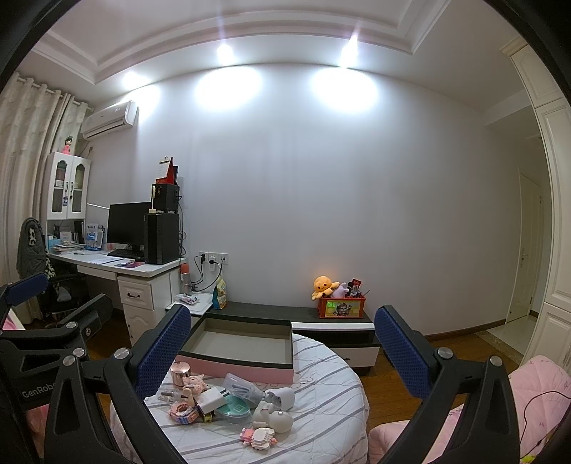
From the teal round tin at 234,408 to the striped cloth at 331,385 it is 9 inches.
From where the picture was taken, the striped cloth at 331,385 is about 16 inches away.
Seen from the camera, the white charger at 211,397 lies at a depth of 12 inches.
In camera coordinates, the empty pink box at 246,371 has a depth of 16 inches.
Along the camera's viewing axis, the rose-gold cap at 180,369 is 14 inches out.
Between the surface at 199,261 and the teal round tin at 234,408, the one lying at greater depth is the surface at 199,261.
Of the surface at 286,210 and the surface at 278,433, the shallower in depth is the surface at 278,433.
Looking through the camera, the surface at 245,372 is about 16 inches away.
